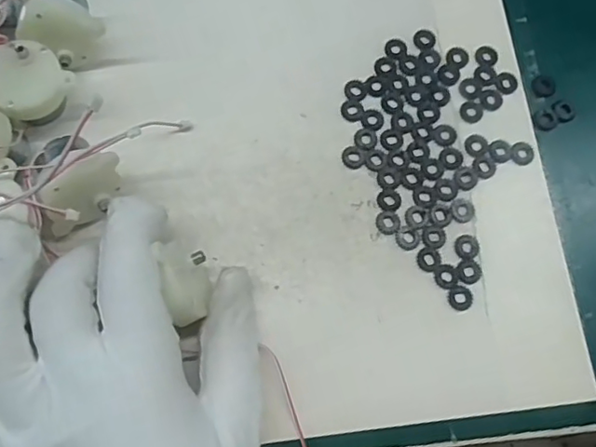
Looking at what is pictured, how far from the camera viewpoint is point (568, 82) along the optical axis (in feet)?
0.916

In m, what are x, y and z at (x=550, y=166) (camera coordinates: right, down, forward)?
(0.115, -0.027, 0.270)

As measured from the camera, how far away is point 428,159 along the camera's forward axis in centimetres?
26.5

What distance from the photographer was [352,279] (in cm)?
24.9

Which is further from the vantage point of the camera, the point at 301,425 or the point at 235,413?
the point at 301,425

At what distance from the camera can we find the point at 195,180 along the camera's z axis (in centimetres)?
25.8

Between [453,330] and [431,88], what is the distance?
112mm

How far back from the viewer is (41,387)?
7.57 inches

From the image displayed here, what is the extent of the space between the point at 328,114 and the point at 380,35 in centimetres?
4.8

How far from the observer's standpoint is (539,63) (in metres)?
0.281

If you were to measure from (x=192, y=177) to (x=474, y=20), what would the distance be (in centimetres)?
15.7

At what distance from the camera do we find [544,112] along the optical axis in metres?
0.275

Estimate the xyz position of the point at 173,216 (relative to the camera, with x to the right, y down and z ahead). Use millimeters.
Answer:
(-55, -3, 252)

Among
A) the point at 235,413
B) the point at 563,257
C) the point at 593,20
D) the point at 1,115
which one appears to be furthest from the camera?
the point at 593,20

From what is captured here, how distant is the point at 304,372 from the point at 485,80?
15.9 cm

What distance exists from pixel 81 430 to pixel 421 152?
0.589ft

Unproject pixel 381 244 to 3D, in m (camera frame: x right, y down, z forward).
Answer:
(0.036, 0.009, 0.253)

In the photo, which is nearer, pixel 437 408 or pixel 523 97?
pixel 437 408

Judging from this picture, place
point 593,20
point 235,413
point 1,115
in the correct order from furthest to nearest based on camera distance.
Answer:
1. point 593,20
2. point 1,115
3. point 235,413

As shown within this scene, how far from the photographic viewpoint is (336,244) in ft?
0.828

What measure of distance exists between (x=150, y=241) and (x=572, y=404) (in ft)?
0.599

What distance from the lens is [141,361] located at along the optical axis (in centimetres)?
19.2

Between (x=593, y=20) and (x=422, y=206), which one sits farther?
(x=593, y=20)
